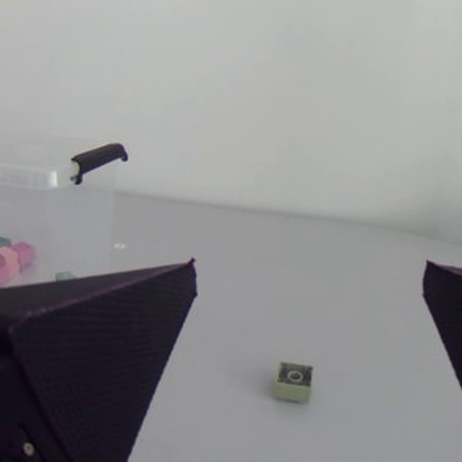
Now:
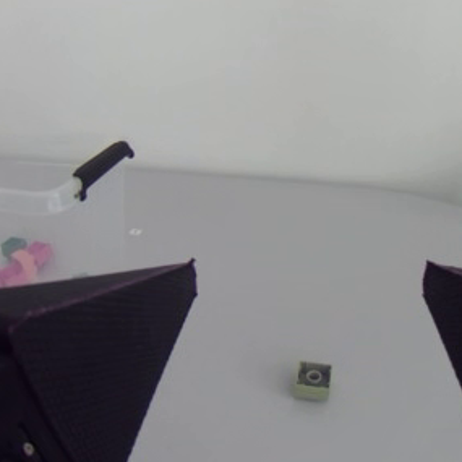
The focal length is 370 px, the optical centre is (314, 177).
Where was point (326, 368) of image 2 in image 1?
[307, 369]
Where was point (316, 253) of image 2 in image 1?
[299, 273]
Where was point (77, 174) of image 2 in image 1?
[75, 159]
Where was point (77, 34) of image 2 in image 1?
[75, 56]
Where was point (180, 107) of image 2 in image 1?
[170, 135]
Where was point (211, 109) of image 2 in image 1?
[199, 138]
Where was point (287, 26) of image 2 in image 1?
[276, 62]
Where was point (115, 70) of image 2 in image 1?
[110, 94]
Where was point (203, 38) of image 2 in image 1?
[196, 68]
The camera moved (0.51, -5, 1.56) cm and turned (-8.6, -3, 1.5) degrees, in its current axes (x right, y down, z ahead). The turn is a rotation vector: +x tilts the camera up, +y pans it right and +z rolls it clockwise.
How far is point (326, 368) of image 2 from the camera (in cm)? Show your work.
In image 1: (307, 369)
Lens distortion: too large to triangulate
Depth by eye ≈ 30.7 cm
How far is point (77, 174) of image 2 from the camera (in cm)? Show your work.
In image 1: (75, 159)
Lens distortion: too large to triangulate
Depth by eye ≈ 27.2 cm
